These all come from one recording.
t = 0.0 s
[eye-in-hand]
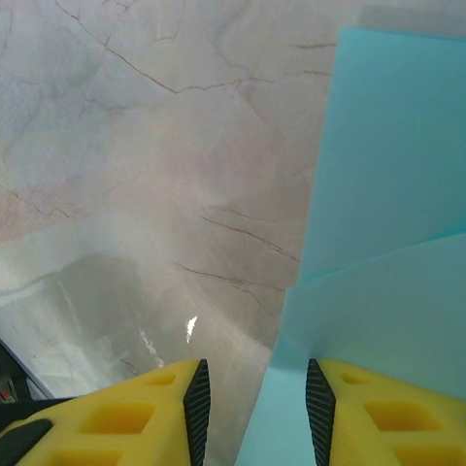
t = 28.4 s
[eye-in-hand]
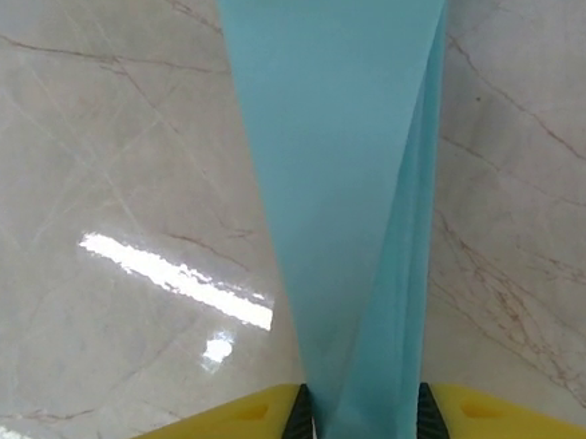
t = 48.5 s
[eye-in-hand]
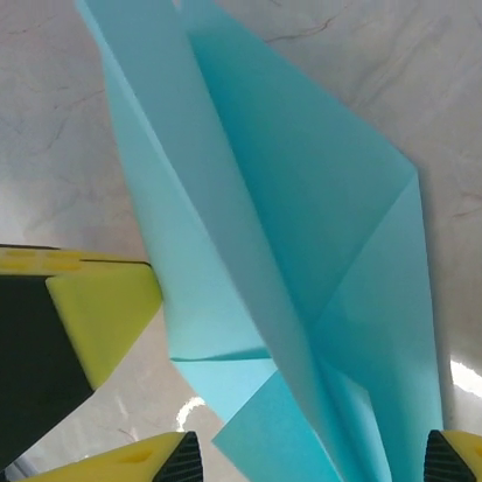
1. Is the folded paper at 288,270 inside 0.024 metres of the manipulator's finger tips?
No
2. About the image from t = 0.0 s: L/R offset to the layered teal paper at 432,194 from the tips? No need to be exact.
Right by 0.03 metres
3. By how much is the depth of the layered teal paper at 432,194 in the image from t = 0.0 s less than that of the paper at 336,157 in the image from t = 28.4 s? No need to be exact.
0.03 metres
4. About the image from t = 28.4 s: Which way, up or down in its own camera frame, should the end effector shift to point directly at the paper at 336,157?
Up
